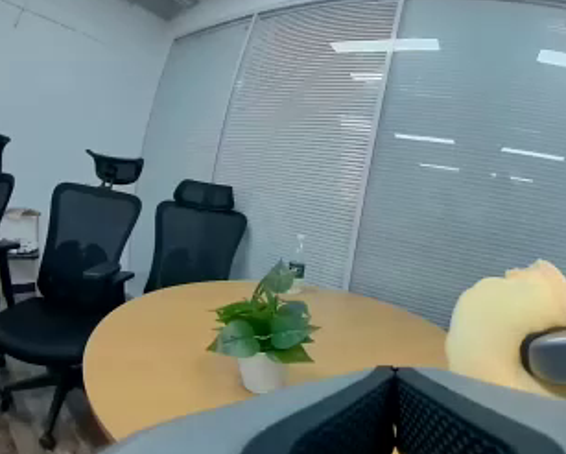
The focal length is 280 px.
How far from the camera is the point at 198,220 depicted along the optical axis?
1765 millimetres

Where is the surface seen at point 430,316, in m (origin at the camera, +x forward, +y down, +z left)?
(1.113, 0.423, -0.650)

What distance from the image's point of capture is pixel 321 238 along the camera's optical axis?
4.872 feet

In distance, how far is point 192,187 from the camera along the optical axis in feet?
5.925

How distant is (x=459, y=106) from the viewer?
106.2 cm

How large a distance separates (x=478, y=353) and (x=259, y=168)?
174.2 centimetres

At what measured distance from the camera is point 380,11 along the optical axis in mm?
1344

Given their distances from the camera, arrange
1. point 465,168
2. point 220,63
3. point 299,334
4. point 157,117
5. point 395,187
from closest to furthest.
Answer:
point 299,334 < point 465,168 < point 395,187 < point 220,63 < point 157,117

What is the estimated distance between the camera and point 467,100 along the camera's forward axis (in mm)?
1040

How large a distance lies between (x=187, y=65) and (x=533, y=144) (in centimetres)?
271.6

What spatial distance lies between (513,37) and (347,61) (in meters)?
0.913

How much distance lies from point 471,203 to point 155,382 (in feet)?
4.072

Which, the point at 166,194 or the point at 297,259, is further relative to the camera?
the point at 166,194

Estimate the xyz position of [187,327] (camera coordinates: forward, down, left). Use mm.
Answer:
(753, 258, 262)

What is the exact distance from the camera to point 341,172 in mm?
1427

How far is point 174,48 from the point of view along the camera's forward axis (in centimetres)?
261.6

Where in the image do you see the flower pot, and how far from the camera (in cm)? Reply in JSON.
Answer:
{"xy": [260, 370], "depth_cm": 49.3}

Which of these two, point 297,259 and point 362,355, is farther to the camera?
point 297,259
